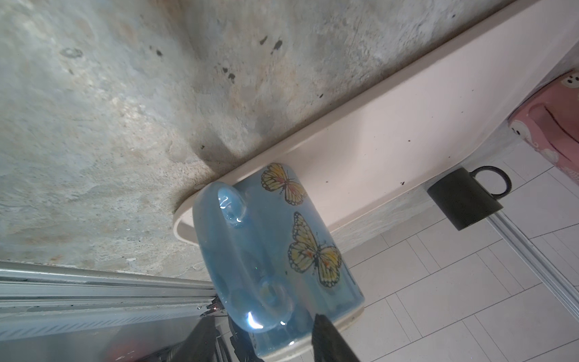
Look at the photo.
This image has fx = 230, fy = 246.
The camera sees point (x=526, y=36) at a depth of 8 inches.
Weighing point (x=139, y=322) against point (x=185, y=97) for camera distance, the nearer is point (x=185, y=97).
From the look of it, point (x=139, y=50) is 3 inches from the camera.
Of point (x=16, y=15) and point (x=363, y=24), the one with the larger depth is point (x=363, y=24).
